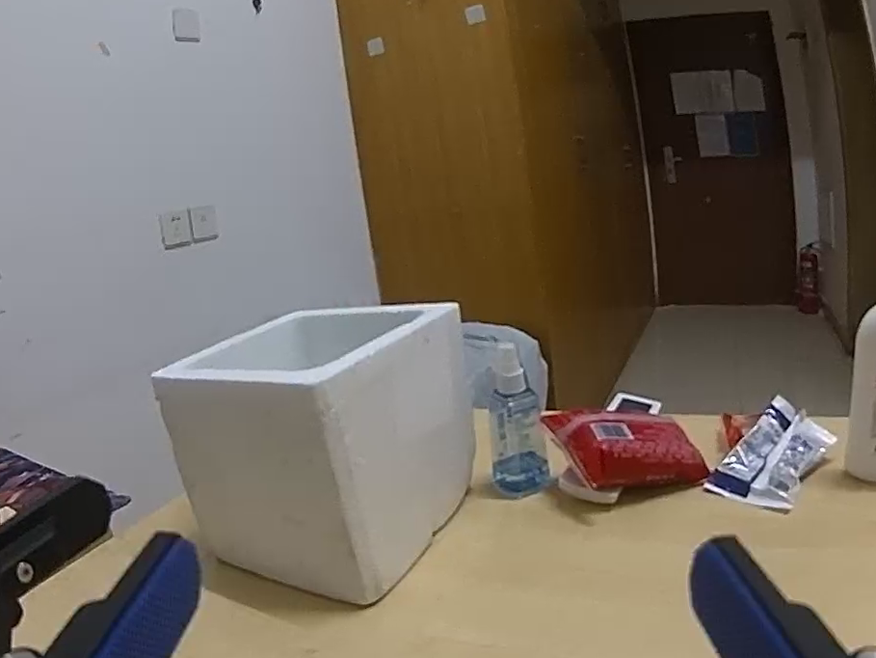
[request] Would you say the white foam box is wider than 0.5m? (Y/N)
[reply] N
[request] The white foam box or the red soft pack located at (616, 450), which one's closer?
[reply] the white foam box
